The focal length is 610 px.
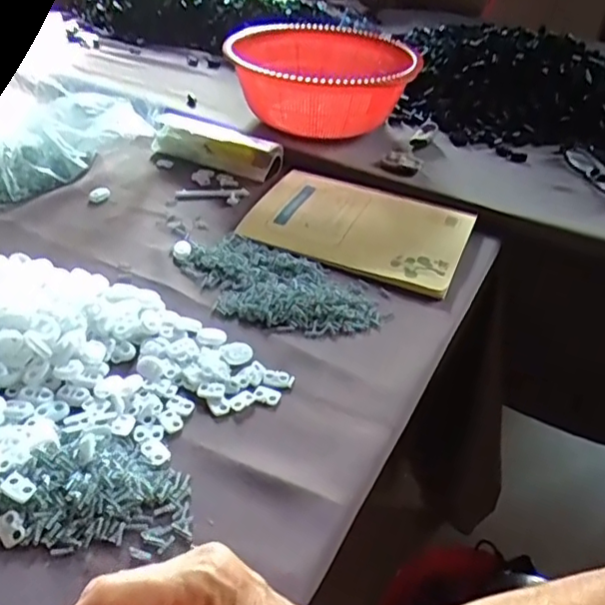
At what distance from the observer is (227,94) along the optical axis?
903mm

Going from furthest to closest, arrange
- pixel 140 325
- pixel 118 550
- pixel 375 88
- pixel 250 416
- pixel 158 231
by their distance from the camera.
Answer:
pixel 375 88
pixel 158 231
pixel 140 325
pixel 250 416
pixel 118 550

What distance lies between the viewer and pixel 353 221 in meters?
0.60

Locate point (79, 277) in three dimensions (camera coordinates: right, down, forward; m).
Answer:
(-0.186, -0.021, 0.509)

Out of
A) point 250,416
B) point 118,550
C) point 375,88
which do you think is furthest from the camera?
point 375,88

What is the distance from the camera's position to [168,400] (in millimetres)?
415

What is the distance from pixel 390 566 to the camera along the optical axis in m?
0.92

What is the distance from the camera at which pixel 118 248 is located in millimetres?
563

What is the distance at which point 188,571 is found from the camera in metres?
0.23

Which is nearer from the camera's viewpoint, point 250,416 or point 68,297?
point 250,416

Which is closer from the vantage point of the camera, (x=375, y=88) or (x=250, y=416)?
(x=250, y=416)

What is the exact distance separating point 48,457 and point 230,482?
108mm

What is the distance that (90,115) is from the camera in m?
0.64

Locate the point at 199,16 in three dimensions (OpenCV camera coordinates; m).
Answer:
(-0.178, -0.493, 1.051)

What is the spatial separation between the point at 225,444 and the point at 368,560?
24.76 inches

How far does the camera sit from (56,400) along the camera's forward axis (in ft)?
1.33

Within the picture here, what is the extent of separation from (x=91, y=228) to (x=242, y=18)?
1.999 ft

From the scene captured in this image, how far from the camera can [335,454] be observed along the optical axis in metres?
0.39

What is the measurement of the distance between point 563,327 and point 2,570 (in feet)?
1.69

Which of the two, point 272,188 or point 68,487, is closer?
point 68,487

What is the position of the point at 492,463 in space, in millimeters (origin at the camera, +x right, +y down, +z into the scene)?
(246, 208, 789)

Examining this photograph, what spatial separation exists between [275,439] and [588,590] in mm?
193

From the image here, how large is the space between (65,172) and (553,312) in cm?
52.9
